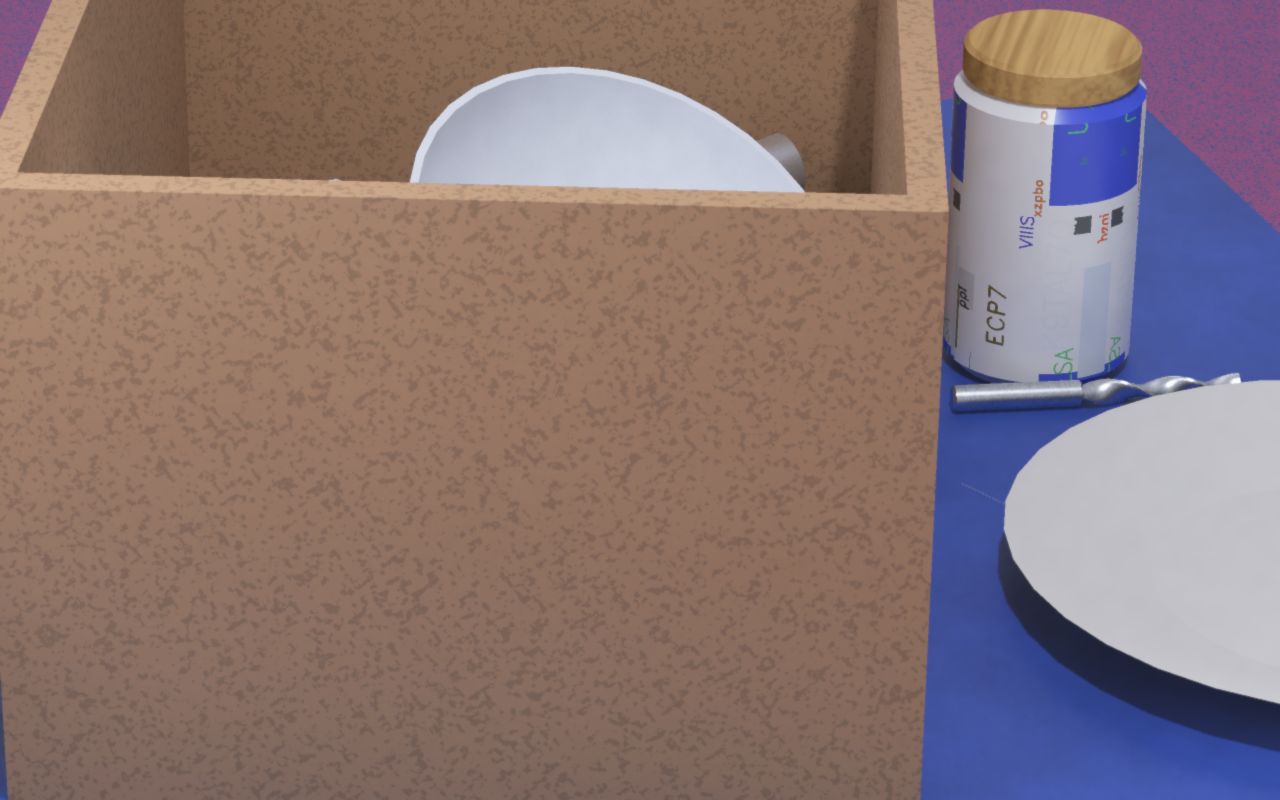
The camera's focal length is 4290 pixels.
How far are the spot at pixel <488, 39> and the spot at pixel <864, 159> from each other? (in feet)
Between the spot at pixel <488, 39> and the spot at pixel <864, 159>, the distance is 0.5 ft.

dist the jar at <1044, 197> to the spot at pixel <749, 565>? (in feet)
Going straight from the jar at <1044, 197> to the spot at pixel <749, 565> covers 1.1 ft.

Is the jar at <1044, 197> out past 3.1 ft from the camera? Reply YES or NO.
YES

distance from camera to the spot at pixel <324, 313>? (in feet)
The spot at pixel <324, 313> lies at roughly 4.4 ft from the camera.

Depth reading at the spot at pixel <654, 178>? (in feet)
Looking through the camera, the spot at pixel <654, 178> is about 5.3 ft away.

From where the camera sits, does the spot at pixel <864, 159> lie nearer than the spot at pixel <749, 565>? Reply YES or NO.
NO

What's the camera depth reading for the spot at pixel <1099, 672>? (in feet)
The distance between the camera and the spot at pixel <1099, 672> comes out to 4.9 ft.

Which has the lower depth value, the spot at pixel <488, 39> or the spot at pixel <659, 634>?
Comparing how far the spot at pixel <488, 39> and the spot at pixel <659, 634> are from the camera, the nearer is the spot at pixel <659, 634>.

